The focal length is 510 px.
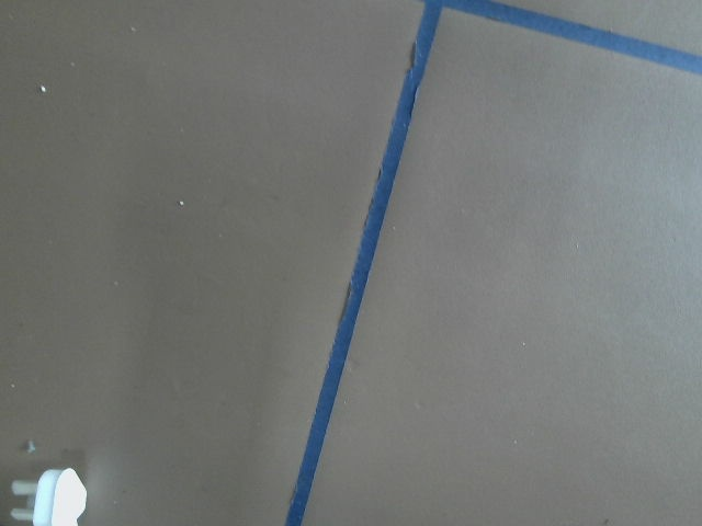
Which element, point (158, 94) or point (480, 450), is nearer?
point (158, 94)

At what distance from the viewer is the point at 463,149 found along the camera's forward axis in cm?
31.3

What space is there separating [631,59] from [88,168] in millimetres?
340

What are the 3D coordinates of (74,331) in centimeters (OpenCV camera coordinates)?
(-17.8, 4.5, 32.4)

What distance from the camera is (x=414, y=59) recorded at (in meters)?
0.308

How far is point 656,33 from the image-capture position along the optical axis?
30.5 cm

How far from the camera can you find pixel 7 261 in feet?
1.049

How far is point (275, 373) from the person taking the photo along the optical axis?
32.7 cm

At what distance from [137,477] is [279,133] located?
24.3 centimetres

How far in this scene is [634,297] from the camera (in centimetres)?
32.1

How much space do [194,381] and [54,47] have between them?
0.225 metres

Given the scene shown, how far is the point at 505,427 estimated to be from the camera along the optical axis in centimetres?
32.9

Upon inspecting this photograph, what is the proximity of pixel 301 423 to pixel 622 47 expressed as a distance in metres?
0.308

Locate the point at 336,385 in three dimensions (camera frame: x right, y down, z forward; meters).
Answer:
(-0.010, 0.080, 0.327)

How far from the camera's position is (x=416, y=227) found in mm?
317

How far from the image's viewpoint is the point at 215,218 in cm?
31.7

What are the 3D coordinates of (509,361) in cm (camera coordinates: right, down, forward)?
(10.2, 6.4, 32.5)

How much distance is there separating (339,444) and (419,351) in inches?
3.18

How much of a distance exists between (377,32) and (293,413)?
0.245 meters
